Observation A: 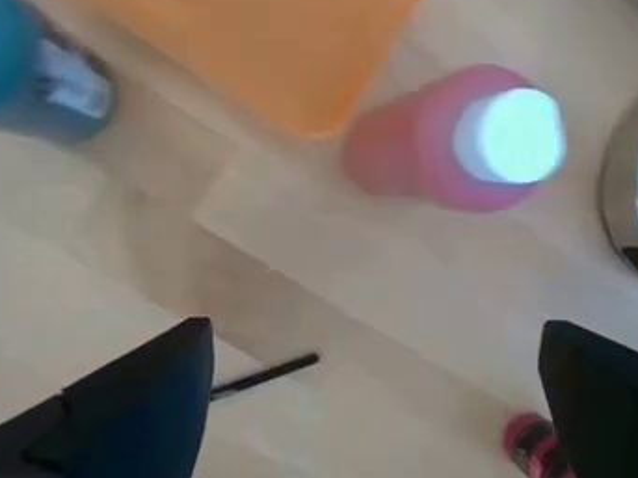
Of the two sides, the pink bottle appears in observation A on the right.
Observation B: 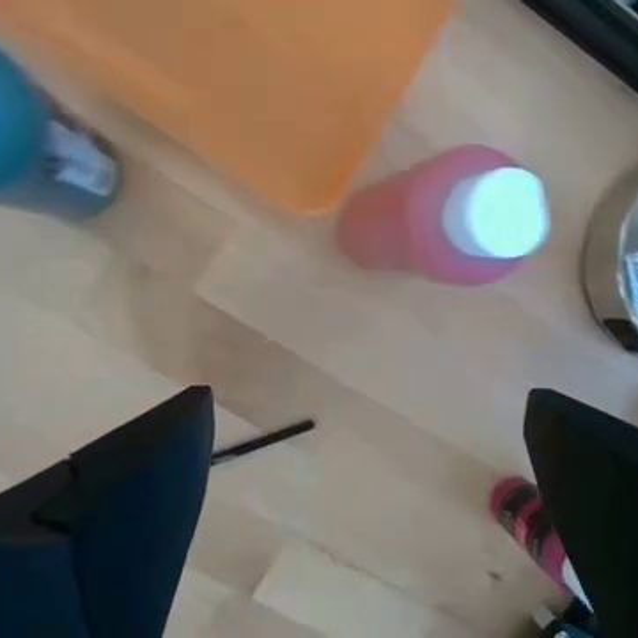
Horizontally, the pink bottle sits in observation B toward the right.
